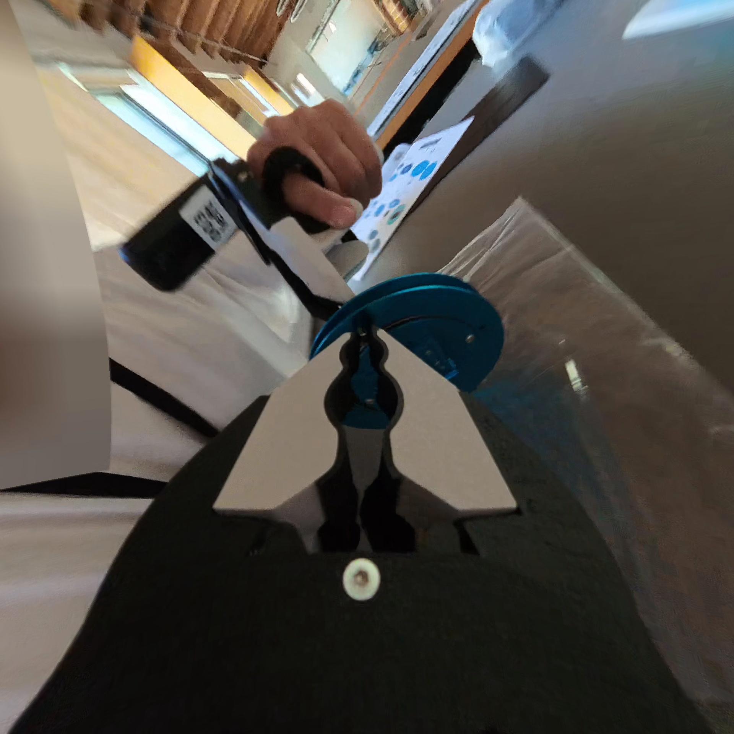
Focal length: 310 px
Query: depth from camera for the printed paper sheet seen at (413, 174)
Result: Approximately 0.531 m.
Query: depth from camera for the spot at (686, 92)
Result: Approximately 0.203 m.
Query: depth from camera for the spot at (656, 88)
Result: Approximately 0.223 m.
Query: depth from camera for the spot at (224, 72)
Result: Approximately 4.973 m.
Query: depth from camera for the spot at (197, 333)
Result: Approximately 0.291 m.
